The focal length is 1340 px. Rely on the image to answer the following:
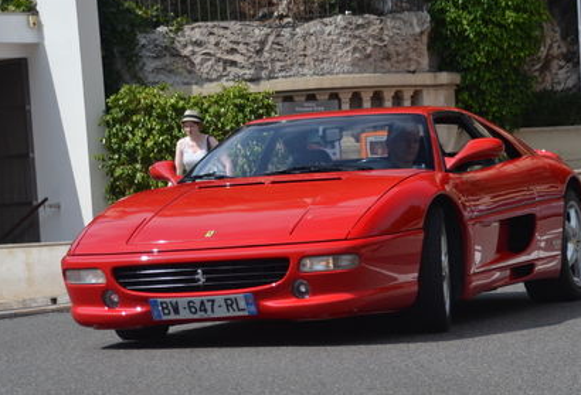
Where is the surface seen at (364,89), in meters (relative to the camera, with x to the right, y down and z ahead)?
(1.16, -1.67, 20.78)

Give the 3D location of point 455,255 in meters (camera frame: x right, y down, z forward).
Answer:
(0.96, 0.34, 7.70)

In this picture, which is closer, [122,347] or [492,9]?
[122,347]

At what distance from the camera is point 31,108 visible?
19458 millimetres

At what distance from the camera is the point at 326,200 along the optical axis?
7.18 metres

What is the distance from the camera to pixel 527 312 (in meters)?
8.56

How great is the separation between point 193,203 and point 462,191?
61.5 inches

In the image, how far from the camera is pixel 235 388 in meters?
5.69

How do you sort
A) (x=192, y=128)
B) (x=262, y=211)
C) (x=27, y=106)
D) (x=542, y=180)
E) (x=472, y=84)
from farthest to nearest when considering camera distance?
(x=472, y=84), (x=27, y=106), (x=192, y=128), (x=542, y=180), (x=262, y=211)

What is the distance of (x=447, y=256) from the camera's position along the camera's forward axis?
7.46 metres

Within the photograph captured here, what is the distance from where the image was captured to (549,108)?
84.0 ft

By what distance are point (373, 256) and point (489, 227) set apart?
4.60 feet

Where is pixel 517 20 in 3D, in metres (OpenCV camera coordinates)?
(3.94, -3.07, 23.11)

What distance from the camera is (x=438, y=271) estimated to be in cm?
719

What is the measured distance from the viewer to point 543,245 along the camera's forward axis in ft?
28.3

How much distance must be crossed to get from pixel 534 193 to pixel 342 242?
89.8 inches

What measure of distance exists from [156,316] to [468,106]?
16699mm

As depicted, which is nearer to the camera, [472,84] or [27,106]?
[27,106]

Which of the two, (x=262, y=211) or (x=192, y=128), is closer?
(x=262, y=211)

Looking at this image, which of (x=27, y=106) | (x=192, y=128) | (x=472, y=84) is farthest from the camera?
(x=472, y=84)

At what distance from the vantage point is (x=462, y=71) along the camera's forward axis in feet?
75.0

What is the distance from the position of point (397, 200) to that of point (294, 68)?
13.9 metres

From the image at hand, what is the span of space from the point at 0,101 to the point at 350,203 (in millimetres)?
14004
